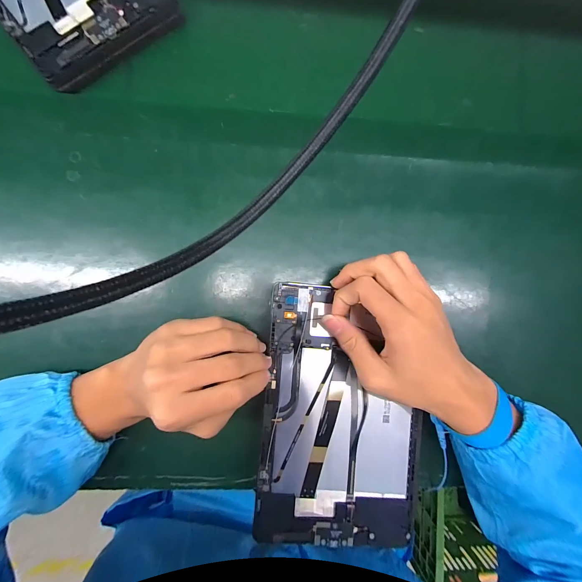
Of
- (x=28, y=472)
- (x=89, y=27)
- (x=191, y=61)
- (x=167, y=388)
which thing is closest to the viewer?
(x=167, y=388)

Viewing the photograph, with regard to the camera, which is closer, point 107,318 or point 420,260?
point 107,318

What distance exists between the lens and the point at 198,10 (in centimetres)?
31.1

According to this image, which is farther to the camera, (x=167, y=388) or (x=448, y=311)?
(x=448, y=311)

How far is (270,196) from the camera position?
10.2 centimetres

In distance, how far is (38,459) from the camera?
233mm

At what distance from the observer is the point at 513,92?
0.34 metres

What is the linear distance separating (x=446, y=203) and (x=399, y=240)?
0.225 ft

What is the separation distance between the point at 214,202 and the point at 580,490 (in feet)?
1.36

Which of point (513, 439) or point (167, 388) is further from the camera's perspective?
point (513, 439)

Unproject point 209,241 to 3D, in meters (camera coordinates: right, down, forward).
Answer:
(-0.025, -0.016, 0.090)

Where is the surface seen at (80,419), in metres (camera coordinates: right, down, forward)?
(-0.175, 0.107, 0.241)

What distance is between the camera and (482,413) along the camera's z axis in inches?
9.63

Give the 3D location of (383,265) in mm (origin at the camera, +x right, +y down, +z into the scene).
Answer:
(78, -22, 245)

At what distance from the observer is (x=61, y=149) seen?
0.29 meters

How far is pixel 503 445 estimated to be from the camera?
0.24 meters

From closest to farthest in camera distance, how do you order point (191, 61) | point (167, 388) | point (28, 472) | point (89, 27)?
1. point (167, 388)
2. point (28, 472)
3. point (89, 27)
4. point (191, 61)

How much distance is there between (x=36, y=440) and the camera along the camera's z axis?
22.8cm

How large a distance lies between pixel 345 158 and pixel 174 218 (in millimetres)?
192

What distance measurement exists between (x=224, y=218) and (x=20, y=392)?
0.23 metres

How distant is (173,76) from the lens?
0.32 metres

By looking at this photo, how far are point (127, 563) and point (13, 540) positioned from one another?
1.02 meters

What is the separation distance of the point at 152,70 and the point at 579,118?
19.95 inches
